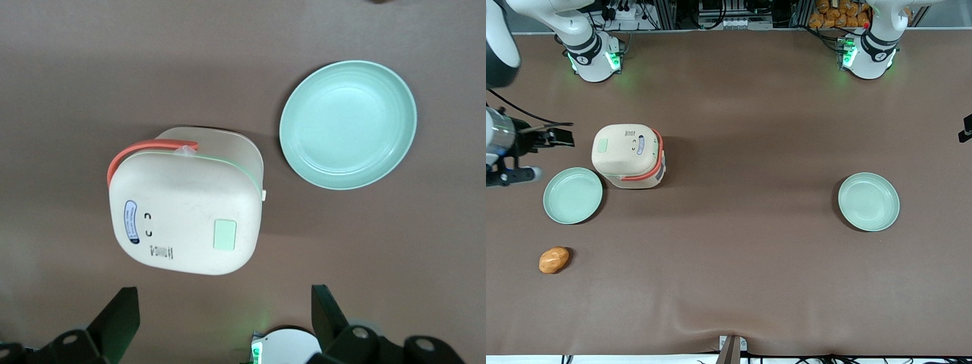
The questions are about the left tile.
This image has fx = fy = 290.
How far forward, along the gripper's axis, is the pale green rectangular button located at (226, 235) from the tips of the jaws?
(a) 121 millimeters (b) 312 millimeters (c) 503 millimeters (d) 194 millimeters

(d) 194 millimeters

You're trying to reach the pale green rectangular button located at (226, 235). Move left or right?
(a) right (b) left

(b) left

